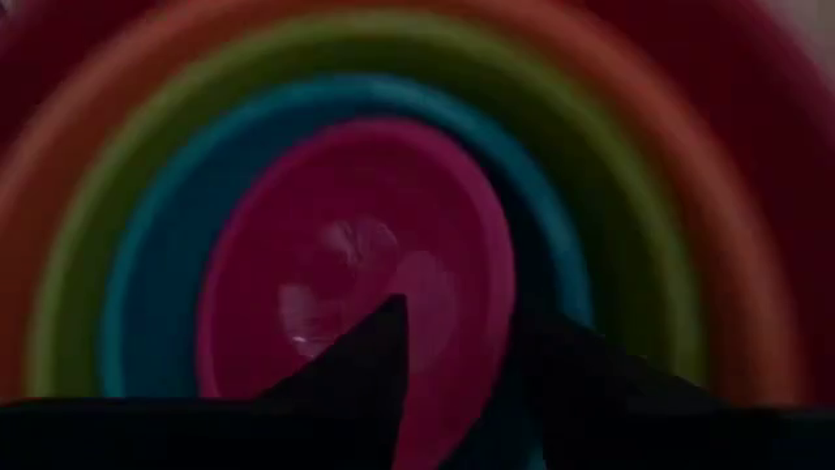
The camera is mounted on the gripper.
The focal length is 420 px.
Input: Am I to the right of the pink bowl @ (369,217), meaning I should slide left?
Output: Yes.
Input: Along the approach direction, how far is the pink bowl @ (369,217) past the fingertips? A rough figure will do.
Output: The pink bowl @ (369,217): 0.03m.
